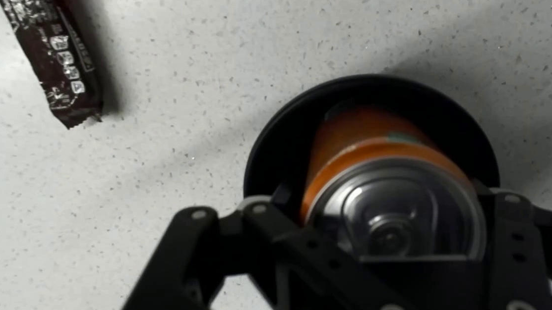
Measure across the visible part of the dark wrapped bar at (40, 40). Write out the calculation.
Actual size ~ 3.0 cm
Edges: (22, 48), (75, 28)
Size in pixels = sqrt((75 - 22)**2 + (48 - 28)**2) = 57 px
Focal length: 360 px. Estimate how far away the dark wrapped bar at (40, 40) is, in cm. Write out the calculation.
Distance from the camera = focal length * actual size / size in pixels = 360 * 3.0 / 57 = 18.9 cm
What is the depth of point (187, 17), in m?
0.213
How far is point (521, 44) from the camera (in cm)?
20.3
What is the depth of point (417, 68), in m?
0.212
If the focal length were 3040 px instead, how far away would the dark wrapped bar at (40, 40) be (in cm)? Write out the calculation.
Distance from the camera = focal length * actual size / size in pixels = 3040 * 3.0 / 57 = 160.0 cm
